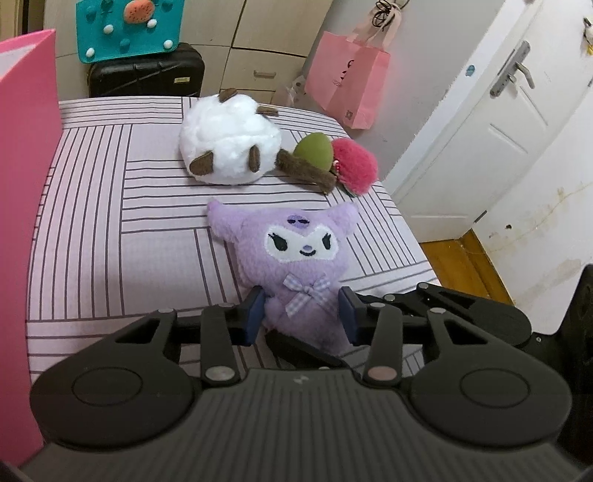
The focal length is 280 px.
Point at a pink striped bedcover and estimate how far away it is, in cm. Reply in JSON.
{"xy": [111, 223], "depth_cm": 16.0}
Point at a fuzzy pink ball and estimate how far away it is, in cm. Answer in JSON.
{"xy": [356, 167], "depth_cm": 25.6}
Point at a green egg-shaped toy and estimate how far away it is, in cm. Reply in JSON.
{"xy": [313, 152], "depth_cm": 23.6}
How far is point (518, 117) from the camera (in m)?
0.686
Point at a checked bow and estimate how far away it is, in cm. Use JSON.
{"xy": [308, 290], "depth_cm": 14.5}
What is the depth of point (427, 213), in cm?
106.3
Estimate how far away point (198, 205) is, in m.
0.198
